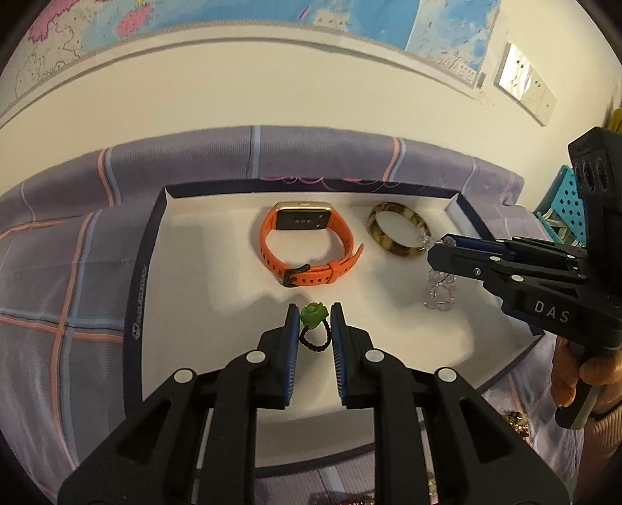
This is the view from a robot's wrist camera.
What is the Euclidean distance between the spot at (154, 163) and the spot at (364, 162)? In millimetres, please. 228 millimetres
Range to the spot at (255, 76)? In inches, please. 7.0 inches
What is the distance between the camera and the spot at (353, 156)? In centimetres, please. 24.9 centimetres
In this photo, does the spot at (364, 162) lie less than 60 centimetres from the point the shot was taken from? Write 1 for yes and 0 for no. 1
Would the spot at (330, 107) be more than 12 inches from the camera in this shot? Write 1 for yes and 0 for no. 0
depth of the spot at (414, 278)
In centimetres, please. 17.7 centimetres
